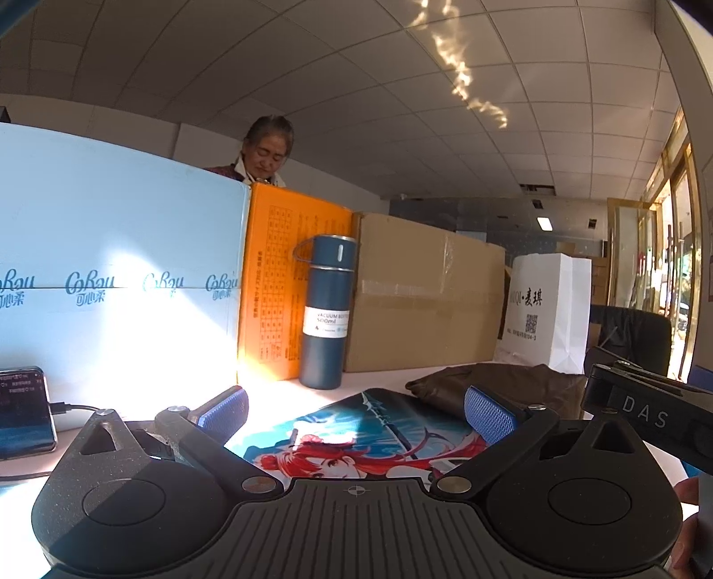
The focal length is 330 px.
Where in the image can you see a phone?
[22, 410]

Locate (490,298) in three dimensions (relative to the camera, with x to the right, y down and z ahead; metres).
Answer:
(0.305, -0.018, 0.723)

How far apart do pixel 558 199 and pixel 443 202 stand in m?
2.097

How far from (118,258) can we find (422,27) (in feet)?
7.738

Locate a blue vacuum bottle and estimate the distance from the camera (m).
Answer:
(328, 312), 0.460 m

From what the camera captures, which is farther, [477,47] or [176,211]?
[477,47]

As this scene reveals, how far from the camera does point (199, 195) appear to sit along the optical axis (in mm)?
335

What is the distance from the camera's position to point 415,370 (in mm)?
620

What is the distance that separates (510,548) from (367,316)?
52.3 centimetres

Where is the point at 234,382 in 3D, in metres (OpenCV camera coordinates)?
(-0.168, 0.104, 0.426)

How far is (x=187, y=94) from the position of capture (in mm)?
2527

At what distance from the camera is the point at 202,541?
41 millimetres

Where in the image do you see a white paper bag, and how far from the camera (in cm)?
(548, 307), 64.6 cm

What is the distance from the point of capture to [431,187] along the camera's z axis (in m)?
5.185

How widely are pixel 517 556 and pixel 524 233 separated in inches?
257.80

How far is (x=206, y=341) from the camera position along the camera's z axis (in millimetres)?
371

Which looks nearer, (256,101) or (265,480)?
(265,480)

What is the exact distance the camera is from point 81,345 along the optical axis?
0.224 meters

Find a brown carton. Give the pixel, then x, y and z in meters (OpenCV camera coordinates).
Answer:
(424, 294), at (0.125, -0.022, 0.618)

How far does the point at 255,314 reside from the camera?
442 mm

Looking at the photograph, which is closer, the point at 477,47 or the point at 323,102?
the point at 477,47

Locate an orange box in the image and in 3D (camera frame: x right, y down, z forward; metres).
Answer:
[285, 285], at (-0.104, -0.030, 0.476)

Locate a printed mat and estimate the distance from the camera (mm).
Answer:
(357, 437), 326 mm
